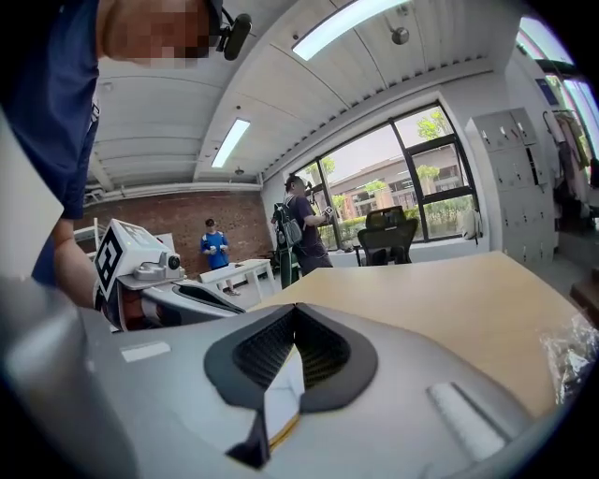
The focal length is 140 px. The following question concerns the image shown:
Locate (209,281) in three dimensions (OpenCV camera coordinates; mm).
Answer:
(-894, 460, 1207)

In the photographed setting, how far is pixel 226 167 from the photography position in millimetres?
2841

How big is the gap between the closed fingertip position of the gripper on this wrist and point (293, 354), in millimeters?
254

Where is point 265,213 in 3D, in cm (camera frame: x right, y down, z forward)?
(-101.6, -61.0, 402.5)

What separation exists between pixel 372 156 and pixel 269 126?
187.8cm

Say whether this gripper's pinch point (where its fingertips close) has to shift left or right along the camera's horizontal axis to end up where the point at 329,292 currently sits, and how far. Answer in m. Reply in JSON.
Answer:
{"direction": "right", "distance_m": 0.130}

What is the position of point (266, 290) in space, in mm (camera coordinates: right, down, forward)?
(-651, 1082, 2564)

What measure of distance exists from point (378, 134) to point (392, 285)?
2730 mm

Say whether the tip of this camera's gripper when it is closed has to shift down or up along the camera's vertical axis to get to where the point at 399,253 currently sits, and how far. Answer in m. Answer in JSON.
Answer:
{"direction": "down", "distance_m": 0.115}

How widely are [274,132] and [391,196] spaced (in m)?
2.35

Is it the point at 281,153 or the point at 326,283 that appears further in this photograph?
the point at 281,153

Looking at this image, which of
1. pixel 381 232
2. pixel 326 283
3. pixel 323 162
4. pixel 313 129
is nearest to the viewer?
pixel 326 283

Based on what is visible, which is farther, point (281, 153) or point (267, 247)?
point (267, 247)

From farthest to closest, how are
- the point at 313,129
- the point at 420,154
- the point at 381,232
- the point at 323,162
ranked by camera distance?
the point at 323,162
the point at 313,129
the point at 420,154
the point at 381,232

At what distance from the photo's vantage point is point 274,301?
0.56 meters

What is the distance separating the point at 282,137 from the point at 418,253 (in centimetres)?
307.0

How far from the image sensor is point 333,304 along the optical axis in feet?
1.47

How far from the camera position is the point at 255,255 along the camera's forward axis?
11.925 feet

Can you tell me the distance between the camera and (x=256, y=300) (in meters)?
2.20

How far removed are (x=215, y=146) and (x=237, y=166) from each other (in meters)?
0.94

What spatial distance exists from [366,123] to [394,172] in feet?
3.16

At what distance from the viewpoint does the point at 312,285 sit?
0.66 metres

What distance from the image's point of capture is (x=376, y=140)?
81.04 inches

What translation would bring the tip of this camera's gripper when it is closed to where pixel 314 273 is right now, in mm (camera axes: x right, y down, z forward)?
(97, 184, 721)

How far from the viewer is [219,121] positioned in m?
1.34

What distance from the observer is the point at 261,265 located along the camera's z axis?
1672mm
